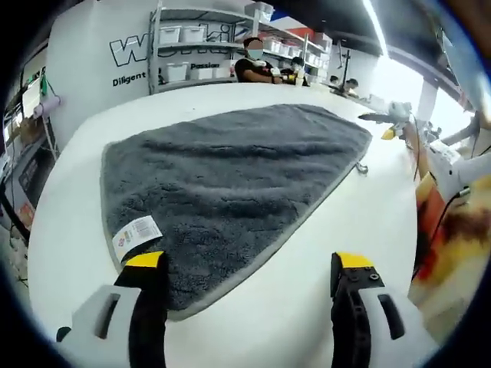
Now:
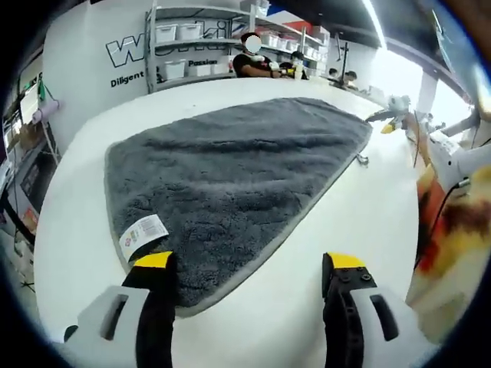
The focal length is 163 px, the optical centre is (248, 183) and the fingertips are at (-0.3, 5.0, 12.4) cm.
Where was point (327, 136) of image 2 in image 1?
[326, 144]
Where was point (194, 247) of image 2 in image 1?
[187, 250]
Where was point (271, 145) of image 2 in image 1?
[269, 151]
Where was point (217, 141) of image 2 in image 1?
[215, 145]
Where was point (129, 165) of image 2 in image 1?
[126, 166]
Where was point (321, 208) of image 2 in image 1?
[318, 215]
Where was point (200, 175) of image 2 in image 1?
[196, 179]
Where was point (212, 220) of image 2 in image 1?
[207, 224]
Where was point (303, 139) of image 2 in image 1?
[302, 147]
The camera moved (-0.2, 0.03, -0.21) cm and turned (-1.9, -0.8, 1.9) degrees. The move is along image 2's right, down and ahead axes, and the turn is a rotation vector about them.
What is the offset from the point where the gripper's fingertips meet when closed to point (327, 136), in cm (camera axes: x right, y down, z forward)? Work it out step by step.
In image 1: (326, 144)
Lens distortion: too large to triangulate
Depth ≈ 27.8 cm
Right of the camera ≈ 15.1 cm
Down from the camera ≈ -9.1 cm
From the fingertips = (right, down, depth) - fingertips = (15.1, -9.1, 27.8) - (-0.3, 5.0, 12.4) = (15.4, -14.1, 15.4) cm
Between the fingers? no
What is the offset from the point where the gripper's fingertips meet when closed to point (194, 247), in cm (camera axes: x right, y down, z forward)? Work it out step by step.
In image 1: (187, 250)
Lens distortion: too large to triangulate
Depth ≈ 12.7 cm
Right of the camera ≈ -4.6 cm
Down from the camera ≈ 5.4 cm
From the fingertips = (right, down, depth) - fingertips = (-4.6, 5.4, 12.7) - (-0.3, 5.0, 12.4) = (-4.3, 0.4, 0.3) cm
Between the fingers? maybe
